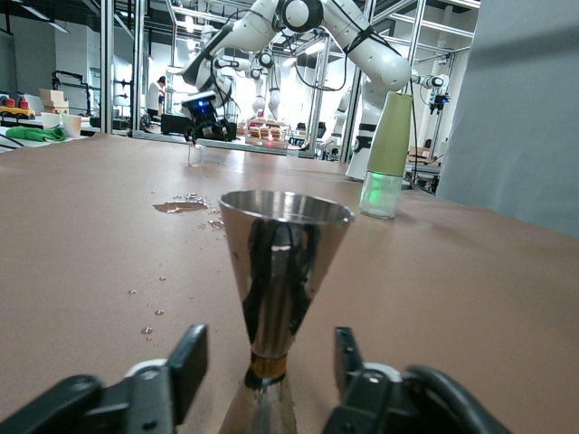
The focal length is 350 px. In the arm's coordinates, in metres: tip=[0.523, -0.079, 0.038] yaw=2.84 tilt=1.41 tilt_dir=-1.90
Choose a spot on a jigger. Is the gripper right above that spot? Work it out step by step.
Jigger: pixel (282, 262)
Spot straight below the gripper: (262, 424)
Gap right in the image ≈ 0.001 m
Gap up in the image ≈ -0.027 m, ignoring height (the point only appears above the landing spot because of the viewpoint)
Image right, in the arm's axes = (cos(yaw), sin(yaw)) = (cos(2.84), sin(2.84)) = (-0.955, 0.297)
Image up, in the arm's axes = (-sin(yaw), cos(yaw)) = (-0.297, -0.955)
Move = gap right × image right + gap up × image up = 0.001 × (-0.955, 0.297) + (-0.027) × (-0.297, -0.955) = (0.007, 0.026) m
Goal = tip + move = (0.523, -0.079) + (0.007, 0.026) = (0.530, -0.053) m
Length of the move = √(0.007² + 0.026²) = 0.027 m
Lined up (within 0.02 m)? 0.027 ≥ 0.02, so no
